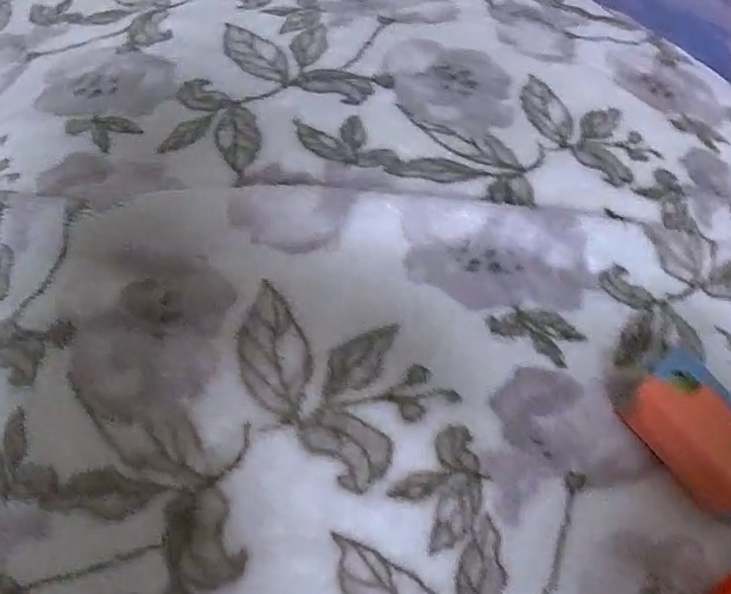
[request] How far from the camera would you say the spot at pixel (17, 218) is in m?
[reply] Maybe 0.221 m.
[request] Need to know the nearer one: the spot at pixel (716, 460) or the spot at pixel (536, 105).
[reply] It's the spot at pixel (716, 460).
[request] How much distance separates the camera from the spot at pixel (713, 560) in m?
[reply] About 0.185 m from the camera.
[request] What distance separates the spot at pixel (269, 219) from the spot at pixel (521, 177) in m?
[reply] Straight line: 0.112 m.
